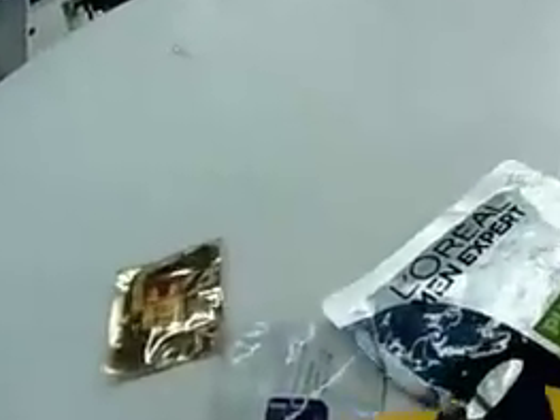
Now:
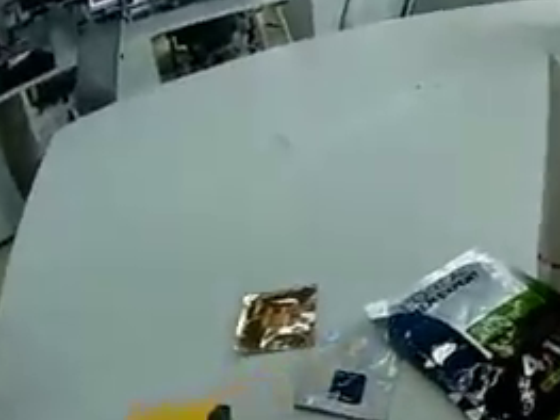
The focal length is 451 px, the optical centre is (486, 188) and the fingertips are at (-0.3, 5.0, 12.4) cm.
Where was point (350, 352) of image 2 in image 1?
[289, 359]
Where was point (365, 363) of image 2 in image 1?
[319, 376]
